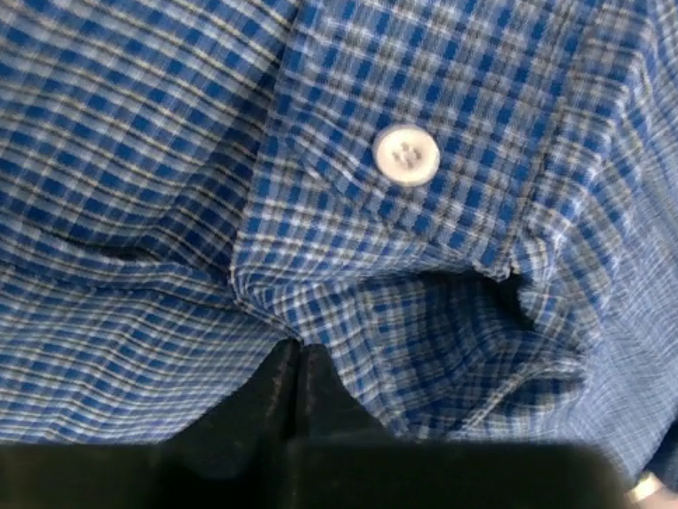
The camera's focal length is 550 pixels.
**Question:** How far into the scene is the white button near (405, 157), counting from the camera? Give it in cm.
**Answer:** 13.1 cm, roughly.

**Question:** Depth estimate for point (286, 230), please. Give it in cm.
**Answer:** Close to 13.2 cm.

**Question:** Could you check which is nearer to the camera, point (81, 404) or point (24, 184)?
**Answer:** point (24, 184)

**Question:** How far does the camera sit from point (191, 35)? Give it in cm.
**Answer:** I'd say 10.8 cm.

**Question:** Please report the distance between the lens and point (556, 310). Give it in cm.
**Answer:** Point (556, 310) sits about 15.9 cm away.

